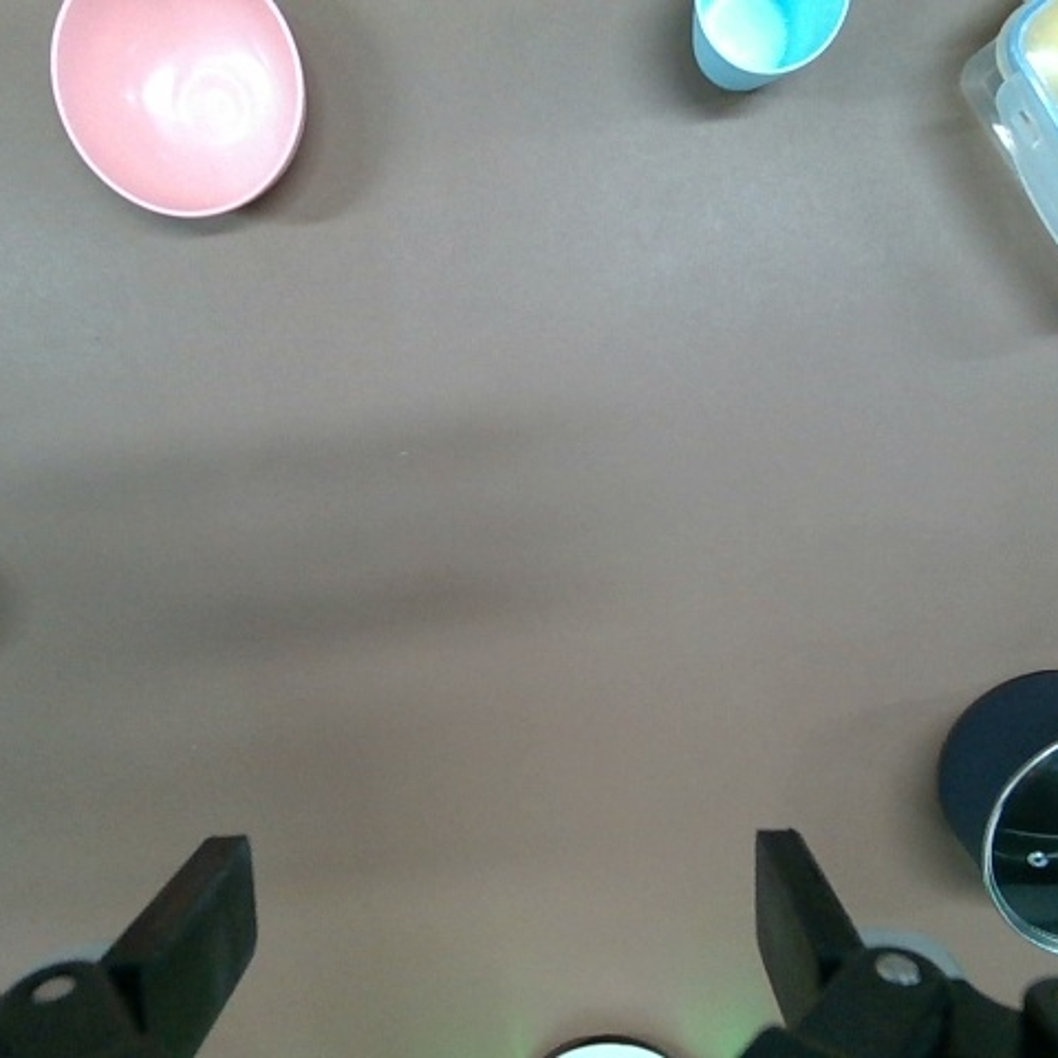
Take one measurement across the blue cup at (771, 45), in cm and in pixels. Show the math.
Actual size: about 7.1 cm
Edges: (693, 45), (827, 45)
Apparent size = 827 - 693 = 134 px
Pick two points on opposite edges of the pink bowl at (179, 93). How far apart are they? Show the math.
Actual size: about 13.3 cm
Edges: (58, 109), (303, 109)
Apparent size = 303 - 58 = 245 px
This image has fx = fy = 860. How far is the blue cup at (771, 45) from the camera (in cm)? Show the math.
Depth = focal length * actual size / apparent size = 860 * 7.1 / 134 = 45.6 cm
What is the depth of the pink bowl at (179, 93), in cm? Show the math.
Depth = focal length * actual size / apparent size = 860 * 13.3 / 245 = 46.7 cm
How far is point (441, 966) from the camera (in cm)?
66.8
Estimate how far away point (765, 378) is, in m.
0.544
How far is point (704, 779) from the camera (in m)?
0.620
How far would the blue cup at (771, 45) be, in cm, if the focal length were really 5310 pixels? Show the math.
Depth = focal length * actual size / apparent size = 5310 * 7.1 / 134 = 281.4 cm
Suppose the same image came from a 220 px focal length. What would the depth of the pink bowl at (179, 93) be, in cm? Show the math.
Depth = focal length * actual size / apparent size = 220 * 13.3 / 245 = 11.9 cm
